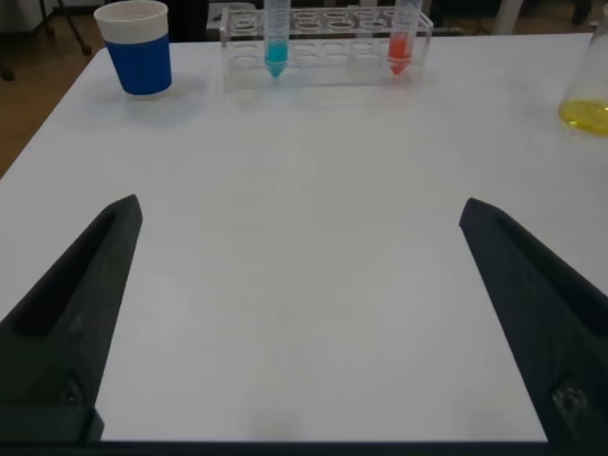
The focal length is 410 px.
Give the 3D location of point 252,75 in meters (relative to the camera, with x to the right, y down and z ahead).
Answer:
(-0.064, -0.189, 0.503)

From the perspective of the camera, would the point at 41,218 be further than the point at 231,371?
Yes

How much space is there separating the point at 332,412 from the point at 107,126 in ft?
1.20

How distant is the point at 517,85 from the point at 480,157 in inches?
7.22

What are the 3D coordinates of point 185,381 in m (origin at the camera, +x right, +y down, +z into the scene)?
(-0.068, 0.089, 0.230)

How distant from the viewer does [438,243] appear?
0.32 m

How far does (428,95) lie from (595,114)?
16.3cm

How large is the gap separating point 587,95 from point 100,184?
1.556 feet

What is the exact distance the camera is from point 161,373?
23.3 centimetres

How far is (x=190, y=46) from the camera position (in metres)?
0.58

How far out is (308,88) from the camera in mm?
500

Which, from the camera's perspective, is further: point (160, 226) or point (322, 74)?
point (322, 74)

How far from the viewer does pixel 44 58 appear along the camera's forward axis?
231.7 centimetres

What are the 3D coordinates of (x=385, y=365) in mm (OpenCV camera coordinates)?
(48, 81, 246)

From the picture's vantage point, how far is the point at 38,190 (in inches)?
13.50

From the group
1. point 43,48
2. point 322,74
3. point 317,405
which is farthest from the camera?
point 43,48

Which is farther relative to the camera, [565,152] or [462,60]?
[462,60]

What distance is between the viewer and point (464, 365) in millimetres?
249

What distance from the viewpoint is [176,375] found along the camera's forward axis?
0.762 feet

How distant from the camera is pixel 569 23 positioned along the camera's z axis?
2.92 metres

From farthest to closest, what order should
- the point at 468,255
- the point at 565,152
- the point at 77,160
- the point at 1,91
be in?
the point at 1,91
the point at 565,152
the point at 77,160
the point at 468,255

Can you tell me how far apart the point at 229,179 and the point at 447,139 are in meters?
0.23

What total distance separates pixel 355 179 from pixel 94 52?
2641mm
